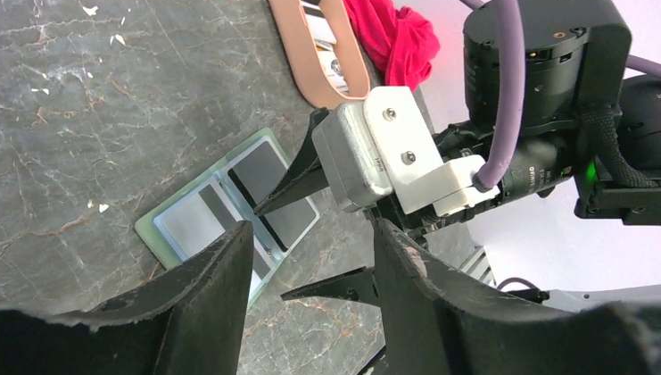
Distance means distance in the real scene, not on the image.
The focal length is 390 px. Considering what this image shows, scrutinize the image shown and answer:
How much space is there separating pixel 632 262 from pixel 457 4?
1.748 feet

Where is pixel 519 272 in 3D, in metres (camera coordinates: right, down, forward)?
(0.360, 0.163, 0.749)

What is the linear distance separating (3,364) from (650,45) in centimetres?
77.3

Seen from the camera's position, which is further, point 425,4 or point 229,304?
point 425,4

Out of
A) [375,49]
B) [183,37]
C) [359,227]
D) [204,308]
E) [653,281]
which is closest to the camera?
[204,308]

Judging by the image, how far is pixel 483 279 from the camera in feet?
2.397

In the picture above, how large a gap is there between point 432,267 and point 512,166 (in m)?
0.155

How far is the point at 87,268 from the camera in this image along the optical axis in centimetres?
22.1

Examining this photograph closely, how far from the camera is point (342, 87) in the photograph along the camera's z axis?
0.486 m

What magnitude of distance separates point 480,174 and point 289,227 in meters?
0.228

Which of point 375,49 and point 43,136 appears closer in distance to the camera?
point 43,136

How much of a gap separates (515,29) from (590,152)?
124 mm

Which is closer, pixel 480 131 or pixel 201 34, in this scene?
pixel 480 131

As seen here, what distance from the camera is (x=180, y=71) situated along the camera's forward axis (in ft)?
1.023

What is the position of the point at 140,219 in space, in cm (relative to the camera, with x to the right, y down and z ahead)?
(-12.6, 2.1, 25.1)

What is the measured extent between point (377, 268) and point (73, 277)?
181 mm

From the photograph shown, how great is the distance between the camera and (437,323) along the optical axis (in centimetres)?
7.4

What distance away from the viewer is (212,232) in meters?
0.284

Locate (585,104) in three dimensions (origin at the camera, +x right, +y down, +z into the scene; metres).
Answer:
(0.130, -0.043, 0.200)

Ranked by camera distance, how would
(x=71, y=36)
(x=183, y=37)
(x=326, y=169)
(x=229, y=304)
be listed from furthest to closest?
1. (x=183, y=37)
2. (x=71, y=36)
3. (x=326, y=169)
4. (x=229, y=304)

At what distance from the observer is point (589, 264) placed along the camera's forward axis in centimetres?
67.5

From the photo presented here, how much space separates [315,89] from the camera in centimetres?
41.9

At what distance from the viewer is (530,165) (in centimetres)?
22.6
